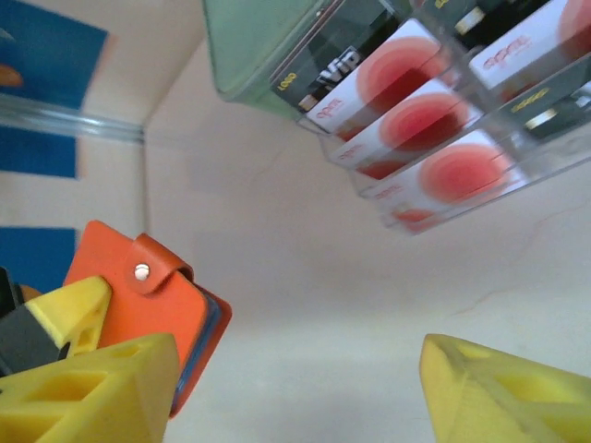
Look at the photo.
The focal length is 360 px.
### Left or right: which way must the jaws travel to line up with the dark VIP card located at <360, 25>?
right

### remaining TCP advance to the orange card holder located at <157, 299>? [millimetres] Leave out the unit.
83

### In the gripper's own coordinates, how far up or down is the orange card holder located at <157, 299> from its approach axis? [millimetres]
50 down

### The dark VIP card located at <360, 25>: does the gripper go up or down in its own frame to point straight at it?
up

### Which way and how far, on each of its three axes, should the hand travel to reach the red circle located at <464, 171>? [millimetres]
103 to the right, 0 up and 145 forward

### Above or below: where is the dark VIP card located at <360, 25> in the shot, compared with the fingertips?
above

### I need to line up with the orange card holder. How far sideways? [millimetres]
74 to the left

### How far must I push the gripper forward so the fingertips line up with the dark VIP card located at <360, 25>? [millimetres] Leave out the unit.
159

